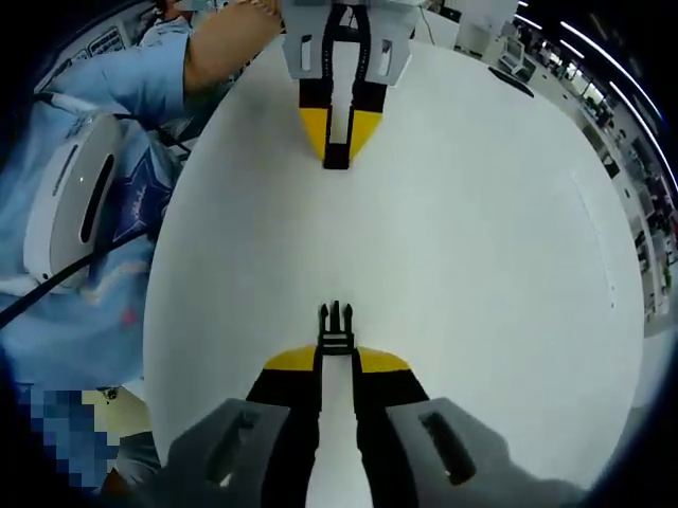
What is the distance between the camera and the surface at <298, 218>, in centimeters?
15.7 cm from the camera.
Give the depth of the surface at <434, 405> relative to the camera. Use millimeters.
It's roughly 53 mm from the lens.
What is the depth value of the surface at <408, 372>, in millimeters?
Estimated at 78 mm.
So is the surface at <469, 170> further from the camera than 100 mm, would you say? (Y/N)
Y
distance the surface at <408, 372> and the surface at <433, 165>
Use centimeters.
They're about 17.5 cm apart.
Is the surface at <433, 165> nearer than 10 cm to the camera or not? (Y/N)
N
